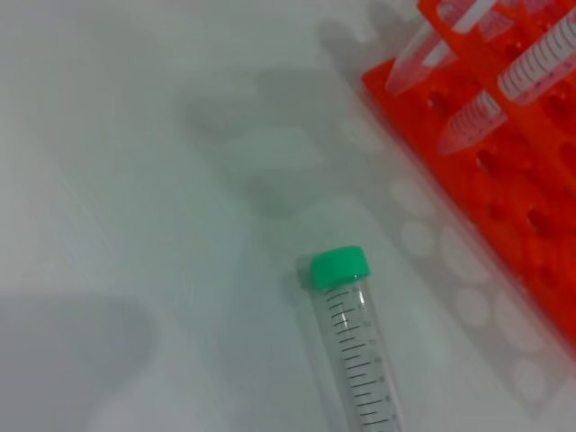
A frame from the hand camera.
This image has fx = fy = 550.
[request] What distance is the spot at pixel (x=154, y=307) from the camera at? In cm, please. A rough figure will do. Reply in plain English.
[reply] The z-distance from the camera to the spot at pixel (x=154, y=307) is 18 cm.
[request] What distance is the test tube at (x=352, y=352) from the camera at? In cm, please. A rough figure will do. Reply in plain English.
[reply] The z-distance from the camera to the test tube at (x=352, y=352) is 19 cm.
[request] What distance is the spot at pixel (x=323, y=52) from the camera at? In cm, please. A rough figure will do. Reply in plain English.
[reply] The z-distance from the camera to the spot at pixel (x=323, y=52) is 26 cm.
